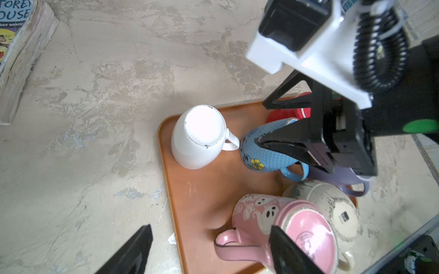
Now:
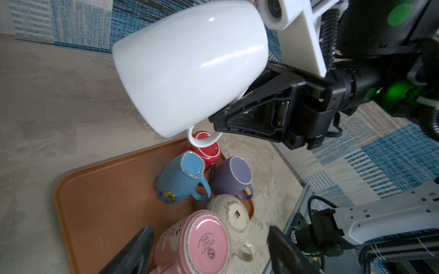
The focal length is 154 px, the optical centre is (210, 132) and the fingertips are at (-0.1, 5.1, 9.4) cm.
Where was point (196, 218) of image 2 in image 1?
[297, 209]
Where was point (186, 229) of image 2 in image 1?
[283, 218]
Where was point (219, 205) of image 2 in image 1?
[319, 196]
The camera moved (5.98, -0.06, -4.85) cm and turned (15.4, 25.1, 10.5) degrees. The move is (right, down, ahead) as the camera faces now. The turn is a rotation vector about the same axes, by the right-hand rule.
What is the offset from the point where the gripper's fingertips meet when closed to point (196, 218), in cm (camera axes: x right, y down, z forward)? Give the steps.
In image 1: (297, 209)
Lens distortion: small
Corrected for the turn = (297, 209) rotated by (-15.4, -25.1, -10.5) degrees = (244, 239)
Shift in x = 244 - 196 = 48 px
Pixels from centre = 244 - 210 = 34 px
Depth = (focal length · move right - pixels from centre · move ahead) / shift = (154 · 5.98 - 34 · (-4.85)) / 48 = (920.92 - (-164.9)) / 48 = 1085.82 / 48 = 22.6 cm
Right of the camera ≈ -2.1 cm
Down from the camera ≈ 11.8 cm
Offset = (right, down, depth) - fingertips = (-2.1, 11.8, 22.6) - (-0.1, 5.1, 9.4) = (-2.0, 6.7, 13.2) cm
Between the fingers? no
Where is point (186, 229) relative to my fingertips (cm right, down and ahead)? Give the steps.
In image 1: (283, 218)
Lens distortion: small
Corrected for the turn = (283, 218) rotated by (-15.4, -25.1, -10.5) degrees = (235, 255)
Shift in x = 235 - 186 = 49 px
Pixels from centre = 235 - 210 = 25 px
Depth = (focal length · move right - pixels from centre · move ahead) / shift = (154 · 5.98 - 25 · (-4.85)) / 49 = (920.92 - (-121.25)) / 49 = 1042.17 / 49 = 21.3 cm
Right of the camera ≈ -3.4 cm
Down from the camera ≈ 12.6 cm
Offset = (right, down, depth) - fingertips = (-3.4, 12.6, 21.3) - (-0.1, 5.1, 9.4) = (-3.3, 7.5, 11.9) cm
Between the fingers? no
